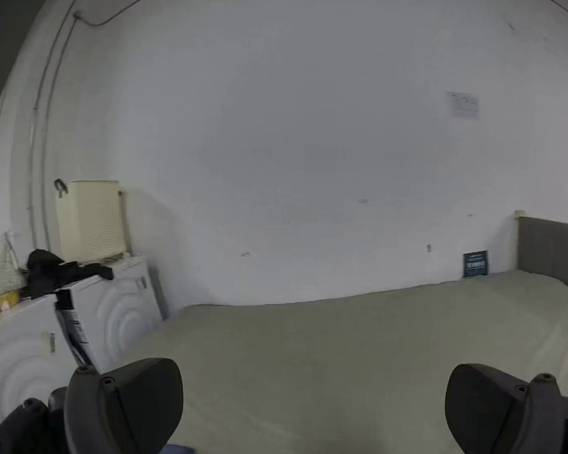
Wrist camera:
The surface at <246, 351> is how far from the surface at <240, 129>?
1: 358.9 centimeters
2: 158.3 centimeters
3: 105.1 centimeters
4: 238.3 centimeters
3
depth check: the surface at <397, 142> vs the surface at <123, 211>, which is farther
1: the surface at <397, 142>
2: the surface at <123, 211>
2
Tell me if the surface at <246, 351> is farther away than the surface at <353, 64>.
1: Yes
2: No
2
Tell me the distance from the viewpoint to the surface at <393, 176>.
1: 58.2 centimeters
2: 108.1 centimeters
2
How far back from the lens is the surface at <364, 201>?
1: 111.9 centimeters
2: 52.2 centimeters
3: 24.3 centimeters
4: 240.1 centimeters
1
